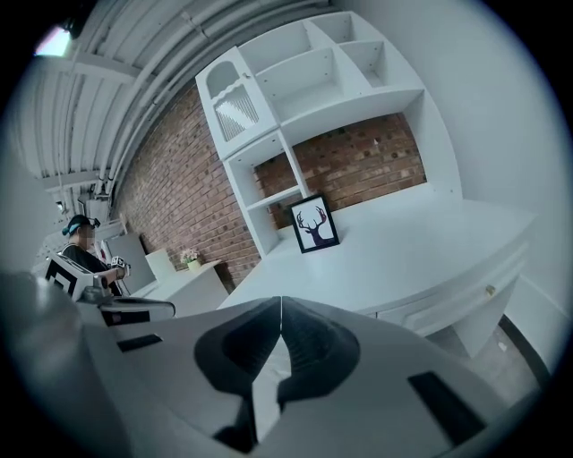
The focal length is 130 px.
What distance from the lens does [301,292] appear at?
1.008ft

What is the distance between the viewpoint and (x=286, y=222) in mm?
885

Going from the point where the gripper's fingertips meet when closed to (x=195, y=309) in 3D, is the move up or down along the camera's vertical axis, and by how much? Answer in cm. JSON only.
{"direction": "down", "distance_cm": 46.9}

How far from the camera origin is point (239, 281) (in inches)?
44.50

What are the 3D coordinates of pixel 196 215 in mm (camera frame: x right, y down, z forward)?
(-772, -144, 1064)

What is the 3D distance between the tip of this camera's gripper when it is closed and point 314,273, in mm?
282

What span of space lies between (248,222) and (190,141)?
1.017 meters

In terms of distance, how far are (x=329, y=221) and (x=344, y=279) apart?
0.245 metres

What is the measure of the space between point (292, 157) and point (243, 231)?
2.196 feet

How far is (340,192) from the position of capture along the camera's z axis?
0.752 m

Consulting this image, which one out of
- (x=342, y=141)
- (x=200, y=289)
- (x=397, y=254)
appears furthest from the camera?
(x=200, y=289)

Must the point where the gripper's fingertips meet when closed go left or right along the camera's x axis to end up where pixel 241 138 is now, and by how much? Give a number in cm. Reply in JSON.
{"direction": "left", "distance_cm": 17.3}

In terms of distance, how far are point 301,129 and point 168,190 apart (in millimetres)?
1369

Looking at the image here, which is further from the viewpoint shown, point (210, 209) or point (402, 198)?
point (210, 209)

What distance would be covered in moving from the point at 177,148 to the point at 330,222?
1453 mm

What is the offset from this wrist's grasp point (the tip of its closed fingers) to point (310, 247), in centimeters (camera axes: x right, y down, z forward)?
(10.8, 0.9, 40.9)

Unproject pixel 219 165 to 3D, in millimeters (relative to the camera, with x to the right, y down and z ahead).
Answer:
(-479, -488, 891)

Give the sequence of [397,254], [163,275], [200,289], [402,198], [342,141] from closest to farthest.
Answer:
[397,254], [402,198], [342,141], [200,289], [163,275]

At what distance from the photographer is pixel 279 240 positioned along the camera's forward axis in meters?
0.820

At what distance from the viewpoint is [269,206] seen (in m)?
0.885

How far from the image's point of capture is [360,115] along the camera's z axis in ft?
1.606

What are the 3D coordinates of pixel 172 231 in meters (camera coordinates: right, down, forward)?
(-1.208, -0.002, 1.215)

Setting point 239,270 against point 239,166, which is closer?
point 239,166

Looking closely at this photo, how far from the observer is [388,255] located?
0.293 meters

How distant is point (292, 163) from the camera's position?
1.588 ft

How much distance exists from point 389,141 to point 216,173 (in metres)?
1.191
